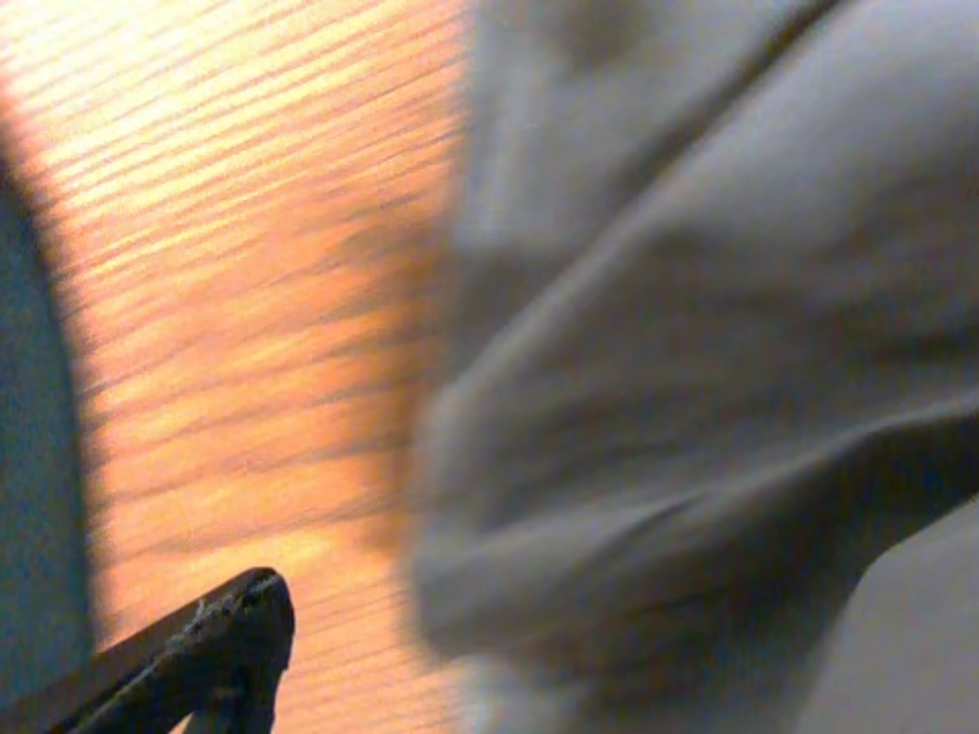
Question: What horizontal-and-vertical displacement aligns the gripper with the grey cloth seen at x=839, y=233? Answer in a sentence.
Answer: Aligning the claw with the grey cloth seen at x=839, y=233 in the gripper's frame takes 0.057 m to the right and 0.036 m up.

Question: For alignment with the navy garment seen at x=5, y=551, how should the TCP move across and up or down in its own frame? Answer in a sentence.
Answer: Aligning the claw with the navy garment seen at x=5, y=551 in gripper coordinates takes 0.141 m to the left and 0.040 m down.

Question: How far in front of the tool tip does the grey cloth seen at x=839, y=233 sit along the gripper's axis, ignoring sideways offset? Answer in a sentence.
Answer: The forward offset of the grey cloth seen at x=839, y=233 from the gripper's fingertips along the tool axis is 0.070 m.

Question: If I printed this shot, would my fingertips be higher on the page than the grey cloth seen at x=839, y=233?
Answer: No.

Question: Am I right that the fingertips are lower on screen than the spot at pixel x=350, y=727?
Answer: No.

